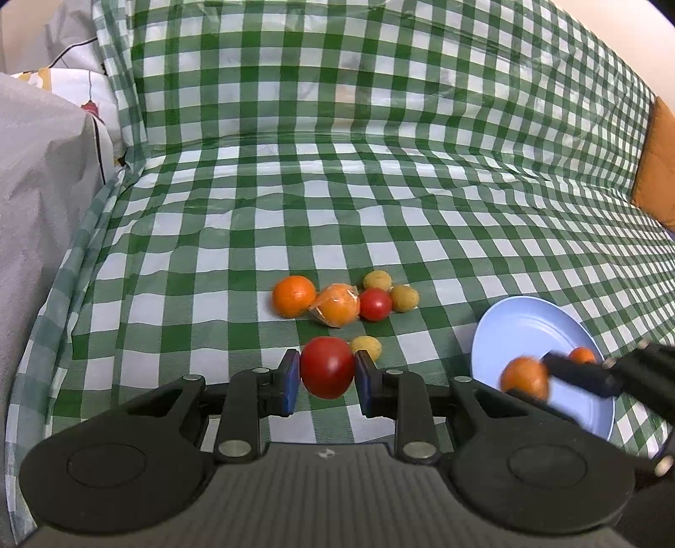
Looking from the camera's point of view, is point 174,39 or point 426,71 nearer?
point 174,39

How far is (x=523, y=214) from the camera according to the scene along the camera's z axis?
441 millimetres

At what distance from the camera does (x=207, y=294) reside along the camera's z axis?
275 mm

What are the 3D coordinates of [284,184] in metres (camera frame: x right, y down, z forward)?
(-0.060, -0.128, 0.400)

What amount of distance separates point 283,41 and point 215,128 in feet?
0.569

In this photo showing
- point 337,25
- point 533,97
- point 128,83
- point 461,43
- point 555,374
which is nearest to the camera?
point 555,374

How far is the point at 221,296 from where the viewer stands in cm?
27.6

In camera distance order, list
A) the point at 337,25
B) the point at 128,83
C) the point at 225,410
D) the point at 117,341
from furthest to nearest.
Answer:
the point at 337,25 → the point at 128,83 → the point at 117,341 → the point at 225,410

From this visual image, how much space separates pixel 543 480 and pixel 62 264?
365 mm

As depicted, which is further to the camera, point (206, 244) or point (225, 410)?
point (206, 244)

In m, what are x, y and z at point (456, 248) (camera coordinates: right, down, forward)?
(0.155, -0.040, 0.362)

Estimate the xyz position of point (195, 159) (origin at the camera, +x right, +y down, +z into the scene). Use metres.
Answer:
(-0.204, -0.185, 0.422)

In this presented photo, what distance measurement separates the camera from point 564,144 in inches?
21.26

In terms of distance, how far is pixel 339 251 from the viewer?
0.339 meters

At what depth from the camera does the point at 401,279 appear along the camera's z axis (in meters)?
0.326

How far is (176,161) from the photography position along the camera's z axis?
1.369 ft

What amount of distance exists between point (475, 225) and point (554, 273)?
5.65 inches

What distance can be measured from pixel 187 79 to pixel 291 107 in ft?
0.567

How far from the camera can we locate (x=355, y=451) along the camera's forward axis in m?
0.061

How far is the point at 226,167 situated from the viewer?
1.358ft

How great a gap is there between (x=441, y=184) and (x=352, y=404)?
365 mm

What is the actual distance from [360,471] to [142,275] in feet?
0.955

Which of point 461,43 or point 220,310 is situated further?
point 461,43
